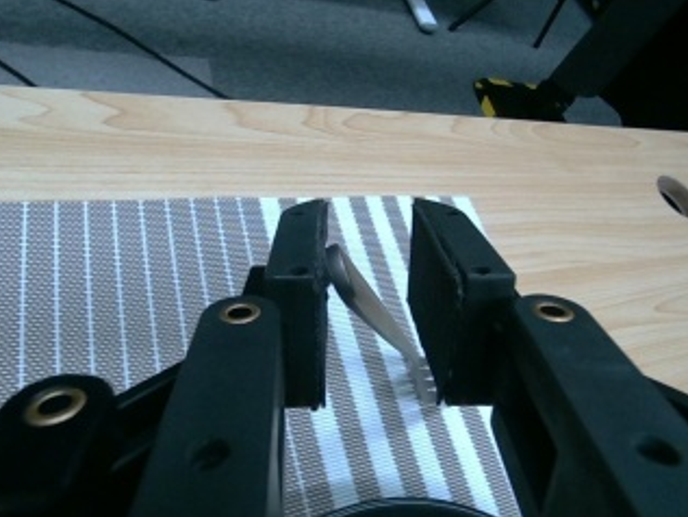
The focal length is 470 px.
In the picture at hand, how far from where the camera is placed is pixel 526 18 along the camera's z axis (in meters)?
2.047

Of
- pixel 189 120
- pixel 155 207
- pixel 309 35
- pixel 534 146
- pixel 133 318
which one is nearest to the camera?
pixel 133 318

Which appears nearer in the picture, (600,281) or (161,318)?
(161,318)

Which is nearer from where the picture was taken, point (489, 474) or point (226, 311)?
point (226, 311)

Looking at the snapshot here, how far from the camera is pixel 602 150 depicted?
0.428 m

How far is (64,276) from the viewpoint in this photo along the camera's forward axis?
211 mm

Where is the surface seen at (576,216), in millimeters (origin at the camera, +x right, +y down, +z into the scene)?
(180, -33, 365)

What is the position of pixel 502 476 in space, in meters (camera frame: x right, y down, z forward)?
(0.078, 0.108, 0.232)

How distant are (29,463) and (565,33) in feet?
8.216

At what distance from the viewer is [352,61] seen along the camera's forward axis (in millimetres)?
1472

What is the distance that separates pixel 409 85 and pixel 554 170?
122.4 cm

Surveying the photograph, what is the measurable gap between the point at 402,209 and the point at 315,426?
14.8 centimetres

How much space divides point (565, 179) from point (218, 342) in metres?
0.382

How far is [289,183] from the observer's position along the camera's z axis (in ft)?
0.928

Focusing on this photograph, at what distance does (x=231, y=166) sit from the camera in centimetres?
27.5

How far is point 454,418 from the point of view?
9.45 inches

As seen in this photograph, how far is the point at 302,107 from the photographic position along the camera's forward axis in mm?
321

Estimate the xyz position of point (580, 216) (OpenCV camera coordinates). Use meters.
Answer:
(0.184, -0.033, 0.366)

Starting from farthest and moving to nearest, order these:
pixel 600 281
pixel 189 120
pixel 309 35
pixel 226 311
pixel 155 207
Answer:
pixel 309 35 > pixel 600 281 > pixel 189 120 > pixel 155 207 > pixel 226 311

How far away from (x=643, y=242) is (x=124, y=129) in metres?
0.386

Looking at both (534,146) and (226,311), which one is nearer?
(226,311)

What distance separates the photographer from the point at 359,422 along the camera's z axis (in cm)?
22.2

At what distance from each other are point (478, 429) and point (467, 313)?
0.604 ft
